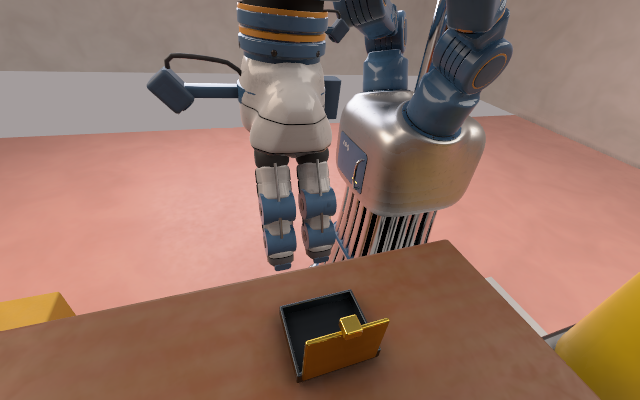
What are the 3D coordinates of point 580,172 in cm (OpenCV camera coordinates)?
(262.7, -27.7, 291.7)

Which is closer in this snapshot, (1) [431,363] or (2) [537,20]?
(1) [431,363]

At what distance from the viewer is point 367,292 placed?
21.69 inches

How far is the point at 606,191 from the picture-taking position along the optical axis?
2.641m

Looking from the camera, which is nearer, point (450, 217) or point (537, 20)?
point (450, 217)

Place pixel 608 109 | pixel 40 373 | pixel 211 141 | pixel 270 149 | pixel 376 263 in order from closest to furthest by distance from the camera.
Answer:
pixel 270 149 → pixel 40 373 → pixel 376 263 → pixel 211 141 → pixel 608 109

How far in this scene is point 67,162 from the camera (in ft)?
7.371

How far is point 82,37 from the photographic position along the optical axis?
154.97 inches

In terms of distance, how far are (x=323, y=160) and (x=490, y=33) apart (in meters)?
0.490

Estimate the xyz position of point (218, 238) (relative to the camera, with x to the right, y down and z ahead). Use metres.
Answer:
(-0.608, 0.231, 1.734)

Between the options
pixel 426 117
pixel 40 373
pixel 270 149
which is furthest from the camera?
pixel 426 117

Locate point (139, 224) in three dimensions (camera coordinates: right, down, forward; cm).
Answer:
(-110.5, 15.0, 177.0)

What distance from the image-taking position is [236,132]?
9.714 ft

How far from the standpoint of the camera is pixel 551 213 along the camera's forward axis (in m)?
2.269

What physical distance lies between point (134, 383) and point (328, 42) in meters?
5.500

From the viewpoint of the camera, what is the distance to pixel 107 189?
201.9 cm

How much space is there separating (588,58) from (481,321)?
4.487 metres

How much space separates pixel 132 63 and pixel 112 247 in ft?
12.712

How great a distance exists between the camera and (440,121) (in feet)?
2.152

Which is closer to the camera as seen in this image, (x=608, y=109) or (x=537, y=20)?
(x=608, y=109)

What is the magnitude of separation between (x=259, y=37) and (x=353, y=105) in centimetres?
71.6

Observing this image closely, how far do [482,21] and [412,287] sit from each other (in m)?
0.481

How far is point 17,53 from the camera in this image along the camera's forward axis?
12.533 ft
